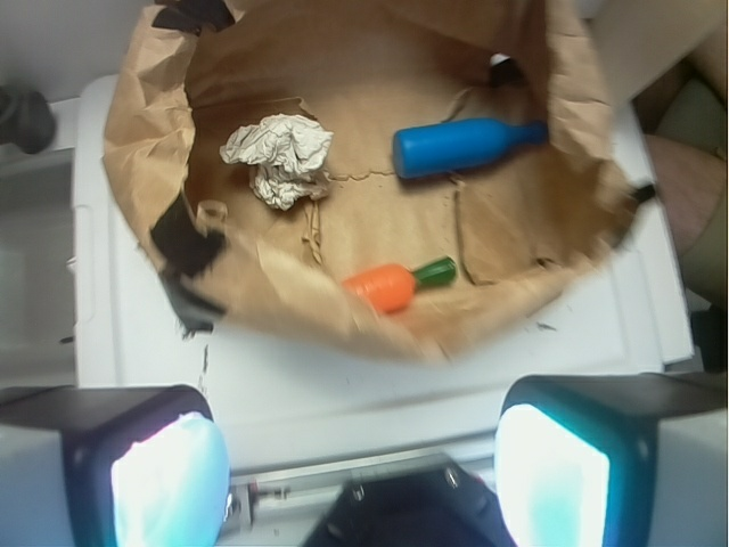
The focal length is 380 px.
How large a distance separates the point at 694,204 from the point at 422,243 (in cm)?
33.5

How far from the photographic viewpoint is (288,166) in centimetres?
23.1

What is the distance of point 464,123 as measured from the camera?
0.831 feet

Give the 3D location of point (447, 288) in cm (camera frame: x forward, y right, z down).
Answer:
(26.3, 7.0, 0.7)

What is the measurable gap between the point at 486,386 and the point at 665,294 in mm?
164

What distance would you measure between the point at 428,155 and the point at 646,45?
18.0 centimetres

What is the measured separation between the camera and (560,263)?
0.235 metres

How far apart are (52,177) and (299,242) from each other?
20.0 centimetres

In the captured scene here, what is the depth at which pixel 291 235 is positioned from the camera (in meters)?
0.259

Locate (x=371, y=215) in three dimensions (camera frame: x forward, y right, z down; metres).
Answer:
(0.271, 0.018, -0.045)

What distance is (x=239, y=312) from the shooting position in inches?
5.88

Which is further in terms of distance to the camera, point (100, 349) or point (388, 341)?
point (100, 349)

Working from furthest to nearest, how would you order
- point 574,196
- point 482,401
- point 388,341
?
point 482,401 → point 574,196 → point 388,341

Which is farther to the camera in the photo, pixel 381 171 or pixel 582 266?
pixel 381 171

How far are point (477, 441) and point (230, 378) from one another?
0.172 m

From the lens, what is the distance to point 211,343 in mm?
252

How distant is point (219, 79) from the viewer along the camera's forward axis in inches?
10.19

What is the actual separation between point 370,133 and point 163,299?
0.626 ft

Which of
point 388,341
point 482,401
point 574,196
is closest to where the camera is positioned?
point 388,341

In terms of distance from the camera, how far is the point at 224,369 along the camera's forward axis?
25.0 centimetres

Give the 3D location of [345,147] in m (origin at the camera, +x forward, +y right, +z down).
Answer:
(0.278, -0.001, -0.098)

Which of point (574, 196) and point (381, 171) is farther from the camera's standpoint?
point (381, 171)

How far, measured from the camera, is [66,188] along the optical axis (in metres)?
0.271
